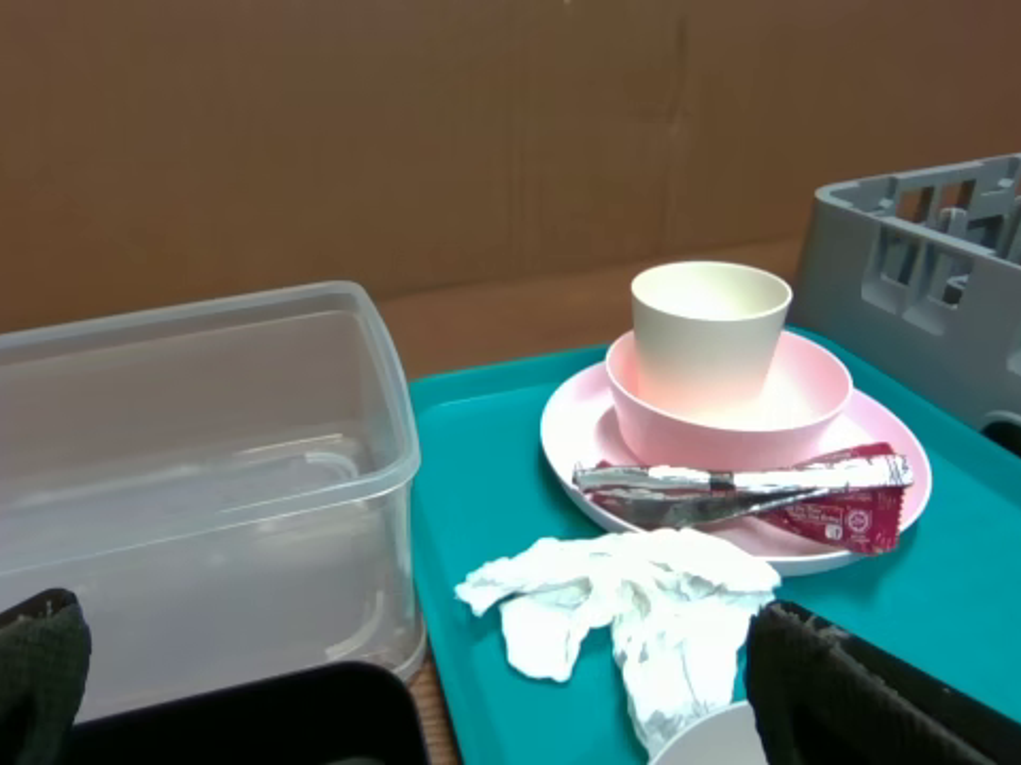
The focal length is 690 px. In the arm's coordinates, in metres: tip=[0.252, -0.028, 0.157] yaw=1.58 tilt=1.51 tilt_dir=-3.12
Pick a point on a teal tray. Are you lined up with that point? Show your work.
Teal tray: pixel (975, 602)
Where the gripper would land if it went straight down: below the image
Offset right in the image ≈ 0.214 m
Offset up in the image ≈ 0.134 m
Image right, in the arm's axes = (cos(yaw), sin(yaw)) = (cos(1.58), sin(1.58)) = (-0.009, 1.000)
Image up, in the arm's axes = (-sin(yaw), cos(yaw)) = (-1.000, -0.009)
Move = offset right * image right + offset up * image up = 0.214 * (-0.009, 1.000) + 0.134 * (-1.000, -0.009) = (-0.136, 0.213) m
Target = tip + move = (0.252, -0.028) + (-0.136, 0.213) = (0.116, 0.185) m
Length of the move = sqrt((-0.136)^2 + 0.213^2) = 0.253 m
Lined up (within 0.02 m)? 0.253 >= 0.02, so no
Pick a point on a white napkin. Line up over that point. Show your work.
White napkin: pixel (666, 583)
Where the gripper would land if it went straight down: below the image
Offset right in the image ≈ 0.087 m
Offset up in the image ≈ 0.135 m
Image right, in the arm's axes = (cos(yaw), sin(yaw)) = (cos(1.58), sin(1.58)) = (-0.009, 1.000)
Image up, in the arm's axes = (-sin(yaw), cos(yaw)) = (-1.000, -0.009)
Move = offset right * image right + offset up * image up = 0.087 * (-0.009, 1.000) + 0.135 * (-1.000, -0.009) = (-0.136, 0.086) m
Target = tip + move = (0.252, -0.028) + (-0.136, 0.086) = (0.116, 0.058) m
Length of the move = sqrt((-0.136)^2 + 0.086^2) = 0.161 m
Lined up to begin with (within 0.02 m)? 0.161 >= 0.02, so no
